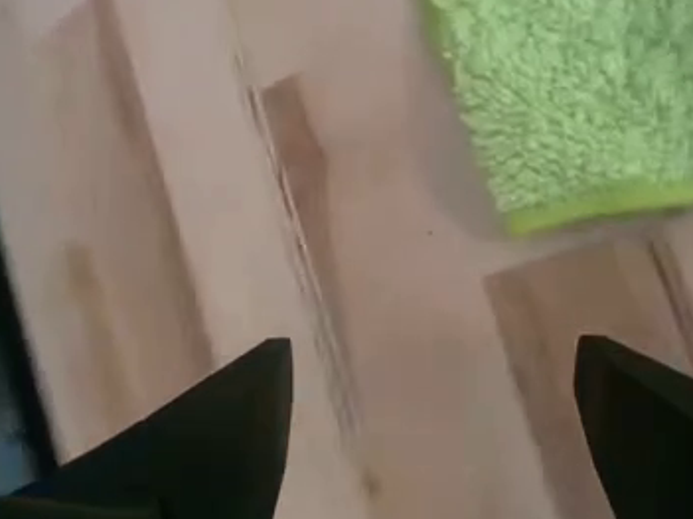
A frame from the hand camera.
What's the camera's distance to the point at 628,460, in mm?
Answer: around 85 mm
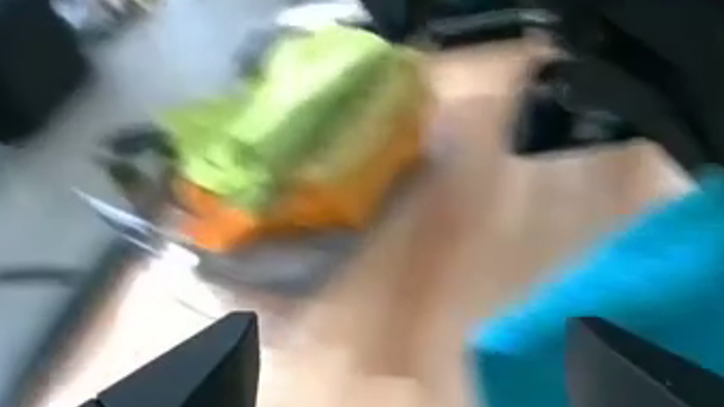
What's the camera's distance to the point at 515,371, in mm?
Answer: around 151 mm
